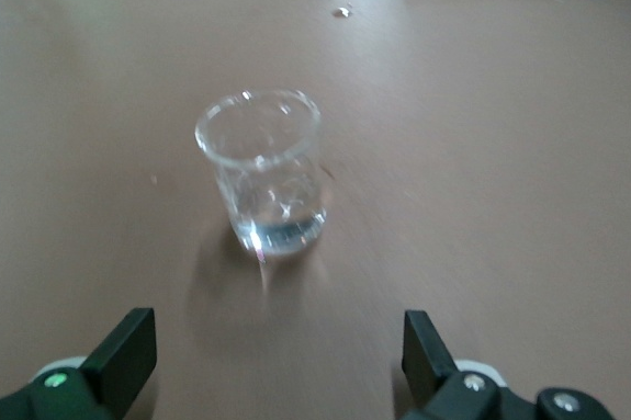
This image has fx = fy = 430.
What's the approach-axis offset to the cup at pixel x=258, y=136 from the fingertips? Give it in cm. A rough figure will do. 9 cm
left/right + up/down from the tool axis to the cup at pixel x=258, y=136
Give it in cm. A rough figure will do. 2 cm to the left, 7 cm up
